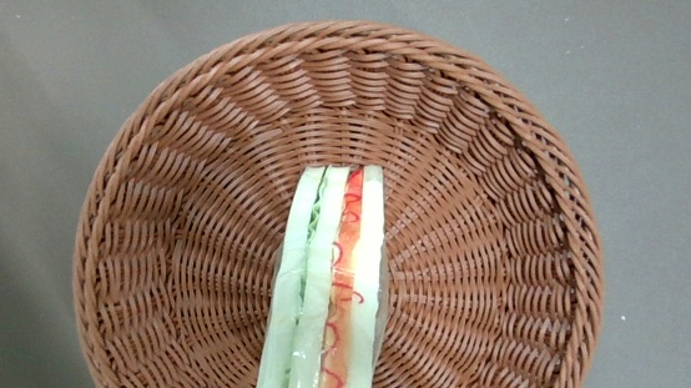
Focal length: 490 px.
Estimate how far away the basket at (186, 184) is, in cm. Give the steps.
Physical size ≈ 29.1 cm
Opposite edges: (72, 288), (601, 270)
Size in the image = √((601 - 72)² + (288 - 270)²) = 529 px
Distance from the camera = focal length · physical size / size in the image = 490 · 29.1 / 529 = 27.0 cm
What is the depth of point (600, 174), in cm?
30.6
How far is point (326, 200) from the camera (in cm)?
25.9
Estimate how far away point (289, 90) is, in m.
0.28
